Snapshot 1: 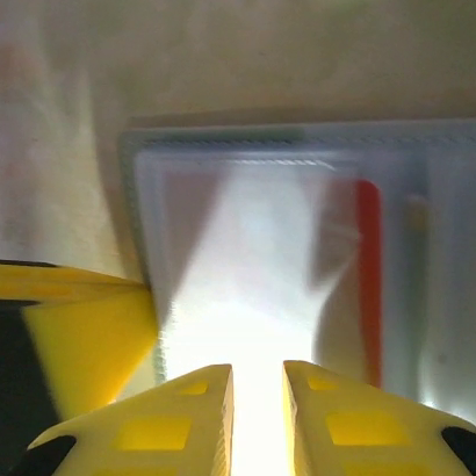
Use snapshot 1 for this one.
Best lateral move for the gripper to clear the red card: left.
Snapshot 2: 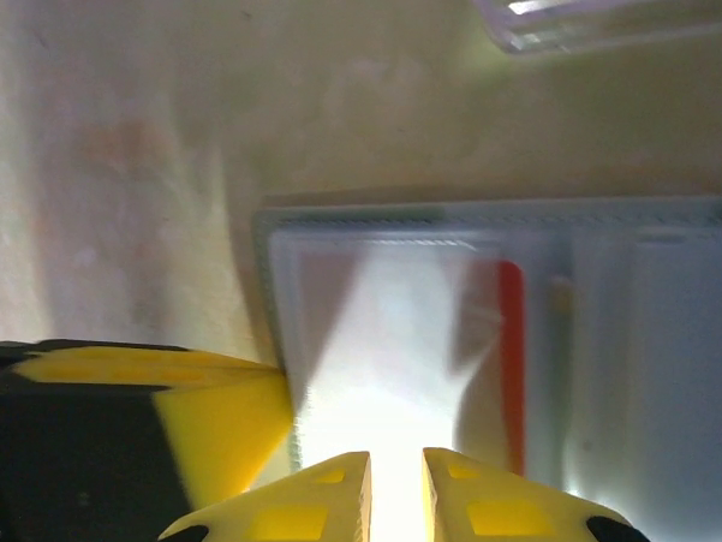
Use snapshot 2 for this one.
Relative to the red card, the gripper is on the left.
